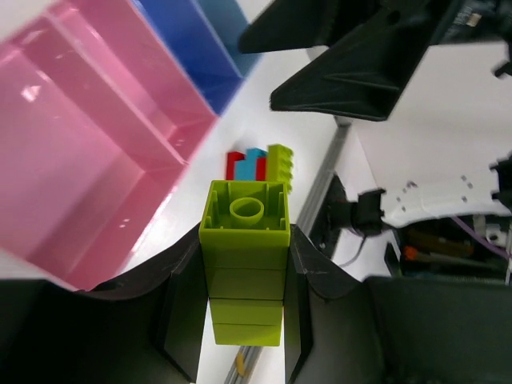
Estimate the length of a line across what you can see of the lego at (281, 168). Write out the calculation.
Actual size ≈ 3.4 cm
Opposite edges: (266, 168), (291, 169)
Size in pixels = √((291 - 266)² + (169 - 168)²) = 25 px
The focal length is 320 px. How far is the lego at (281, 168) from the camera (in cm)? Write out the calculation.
Distance = focal length · actual size / size in pixels = 320 · 3.4 / 25 = 43.5 cm
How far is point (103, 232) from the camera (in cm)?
31.5
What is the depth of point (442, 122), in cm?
74.3
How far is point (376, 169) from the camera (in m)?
0.937
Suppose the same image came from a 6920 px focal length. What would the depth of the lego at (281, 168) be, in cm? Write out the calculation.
Distance = focal length · actual size / size in pixels = 6920 · 3.4 / 25 = 941.1 cm
